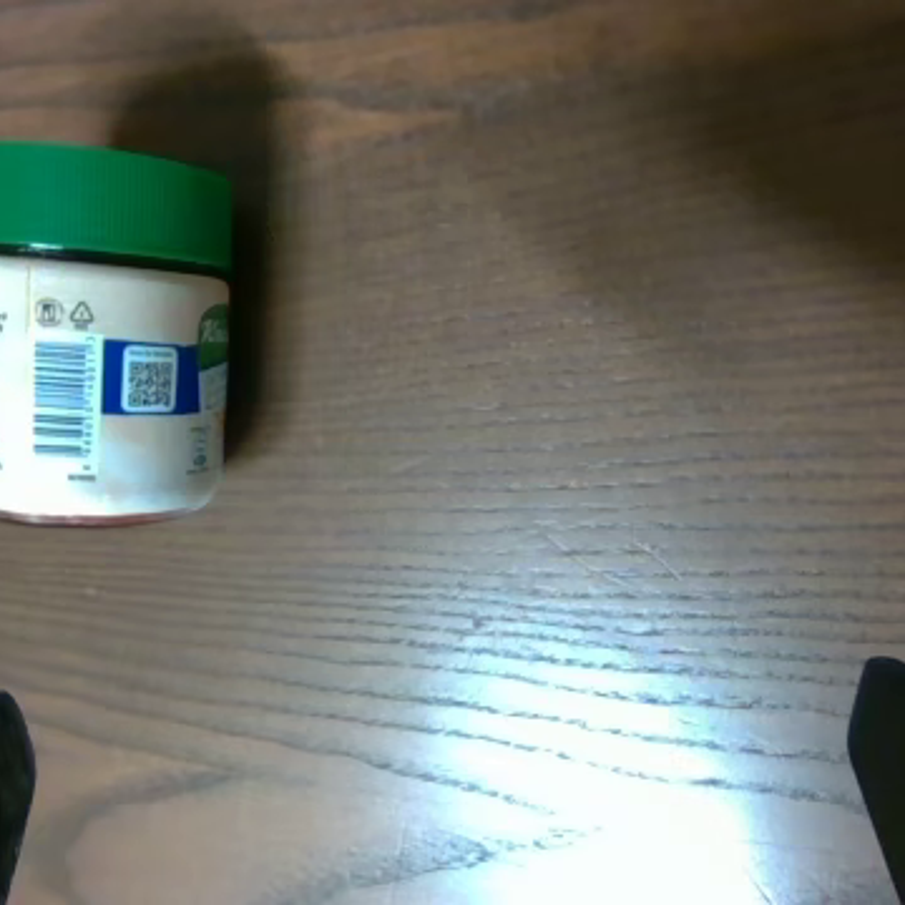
Measured against the claw, the barcode located at (66, 355) lies left.
In the tool frame, the barcode located at (66, 355)'s up/down displacement from the approach line is 1.6 cm up.
From the viewpoint of this photo, the barcode located at (66, 355) is 17.6 cm away.
